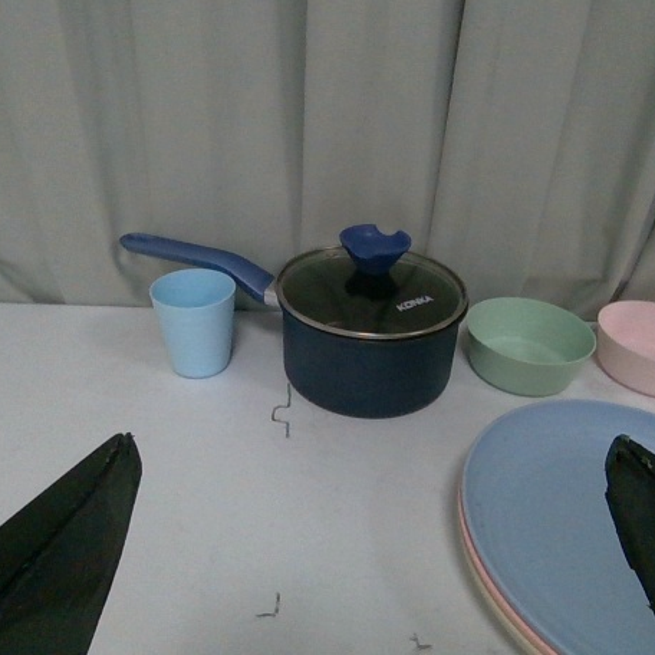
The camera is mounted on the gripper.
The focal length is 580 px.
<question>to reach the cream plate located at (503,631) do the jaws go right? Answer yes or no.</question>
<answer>yes</answer>
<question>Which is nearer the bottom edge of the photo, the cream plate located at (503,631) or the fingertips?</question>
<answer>the cream plate located at (503,631)</answer>
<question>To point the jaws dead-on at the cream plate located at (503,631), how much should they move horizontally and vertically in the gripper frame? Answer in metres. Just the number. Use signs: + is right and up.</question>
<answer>+0.106, -0.257</answer>
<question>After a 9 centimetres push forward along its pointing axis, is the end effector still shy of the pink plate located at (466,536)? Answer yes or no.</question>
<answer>yes</answer>
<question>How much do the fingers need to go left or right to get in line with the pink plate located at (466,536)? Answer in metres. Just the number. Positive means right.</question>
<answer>+0.093</answer>
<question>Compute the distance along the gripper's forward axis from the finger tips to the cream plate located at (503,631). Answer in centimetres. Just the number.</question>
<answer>12.0</answer>
